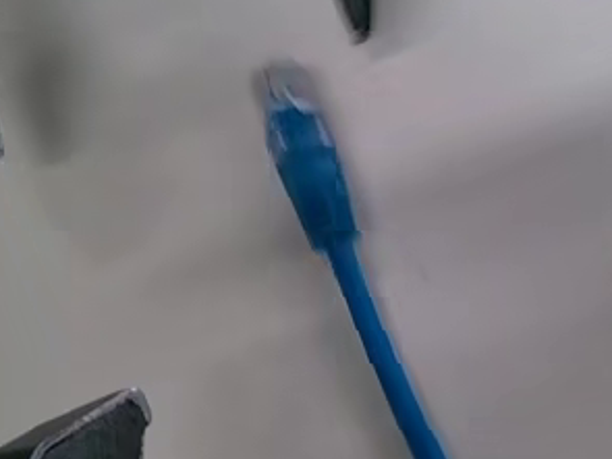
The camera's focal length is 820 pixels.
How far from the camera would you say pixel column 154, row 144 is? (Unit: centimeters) Approximately 17.9 centimetres
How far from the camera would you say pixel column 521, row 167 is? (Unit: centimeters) Approximately 17.6 centimetres
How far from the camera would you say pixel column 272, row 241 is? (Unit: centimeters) Approximately 16.9 centimetres
